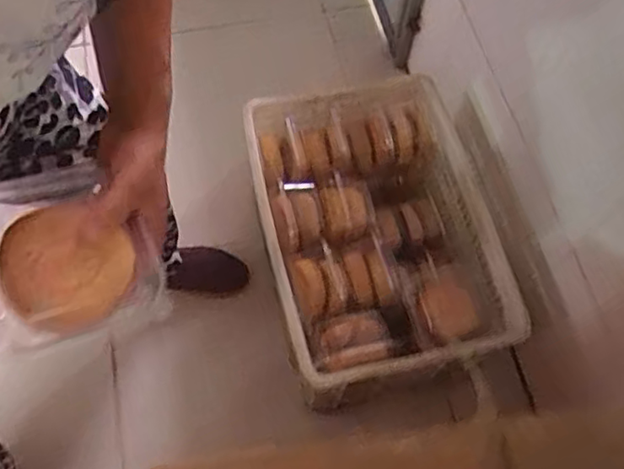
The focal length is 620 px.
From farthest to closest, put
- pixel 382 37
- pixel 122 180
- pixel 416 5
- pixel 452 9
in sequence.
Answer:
pixel 382 37 > pixel 416 5 > pixel 452 9 > pixel 122 180

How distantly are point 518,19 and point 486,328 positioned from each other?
51.3 cm

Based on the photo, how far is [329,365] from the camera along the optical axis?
951 millimetres

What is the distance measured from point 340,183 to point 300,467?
0.630m

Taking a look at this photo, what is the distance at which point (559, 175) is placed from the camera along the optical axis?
0.938m

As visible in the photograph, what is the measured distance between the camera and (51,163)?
0.701 m

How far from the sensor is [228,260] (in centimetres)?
126.2

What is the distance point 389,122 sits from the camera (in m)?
1.168

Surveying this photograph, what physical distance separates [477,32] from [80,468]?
3.470 ft

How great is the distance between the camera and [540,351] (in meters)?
1.073

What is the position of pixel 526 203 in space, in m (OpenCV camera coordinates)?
(0.370, -0.053, 1.062)

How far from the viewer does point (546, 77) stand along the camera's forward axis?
0.955 meters

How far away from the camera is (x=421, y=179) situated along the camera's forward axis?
1217mm

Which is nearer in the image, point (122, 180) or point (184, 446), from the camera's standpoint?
point (122, 180)

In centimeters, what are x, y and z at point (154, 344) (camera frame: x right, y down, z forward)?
(-30.2, 21.2, 118.5)

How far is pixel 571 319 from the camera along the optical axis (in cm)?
98.3

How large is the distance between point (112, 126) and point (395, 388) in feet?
2.294

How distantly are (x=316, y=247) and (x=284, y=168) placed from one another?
17.9 cm

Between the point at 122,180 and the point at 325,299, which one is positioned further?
the point at 325,299

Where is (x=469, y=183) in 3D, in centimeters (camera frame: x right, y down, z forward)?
(27.9, -9.1, 109.5)

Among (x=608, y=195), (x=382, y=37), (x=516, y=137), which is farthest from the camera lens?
(x=382, y=37)

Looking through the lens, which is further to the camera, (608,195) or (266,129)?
(266,129)

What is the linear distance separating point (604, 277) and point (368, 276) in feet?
1.185
